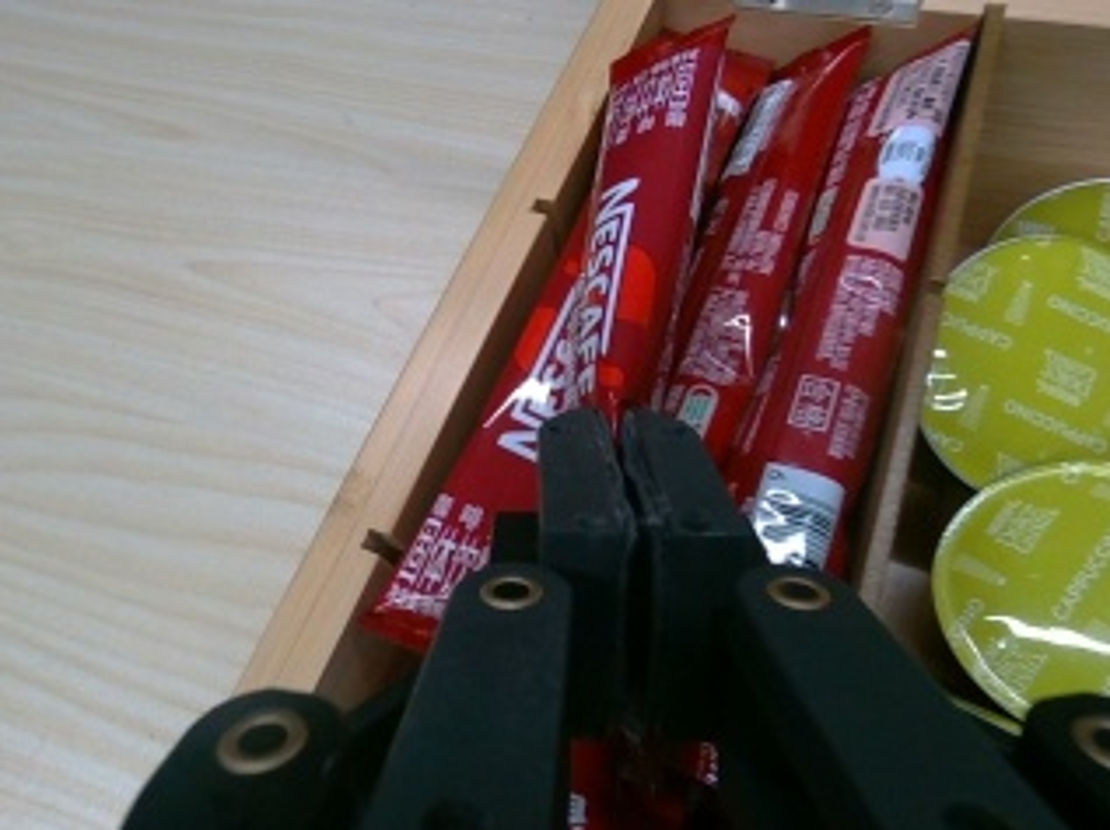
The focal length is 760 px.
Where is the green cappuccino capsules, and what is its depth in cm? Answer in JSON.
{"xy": [1052, 358], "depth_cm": 14.7}
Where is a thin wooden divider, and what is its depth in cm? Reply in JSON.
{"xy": [926, 330], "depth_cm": 12.3}
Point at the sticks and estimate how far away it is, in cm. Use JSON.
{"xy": [782, 264], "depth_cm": 14.0}
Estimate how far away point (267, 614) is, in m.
0.195
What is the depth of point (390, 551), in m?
0.121
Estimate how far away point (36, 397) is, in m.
0.242
